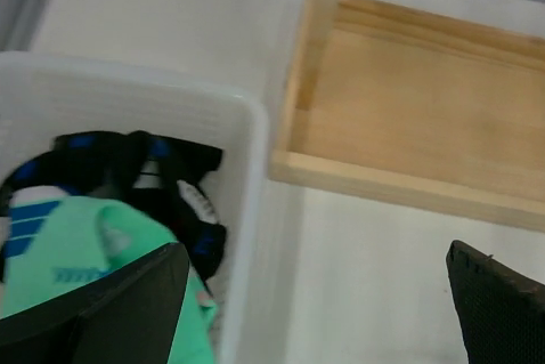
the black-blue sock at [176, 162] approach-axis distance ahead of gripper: 180 mm
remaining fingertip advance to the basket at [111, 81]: 260 mm
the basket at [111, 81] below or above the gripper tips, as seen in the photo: Above
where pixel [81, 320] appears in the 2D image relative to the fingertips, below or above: Below
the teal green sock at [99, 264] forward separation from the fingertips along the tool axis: 85 mm
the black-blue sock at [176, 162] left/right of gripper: Left
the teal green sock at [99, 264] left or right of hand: Left
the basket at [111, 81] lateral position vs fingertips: Left 187 mm
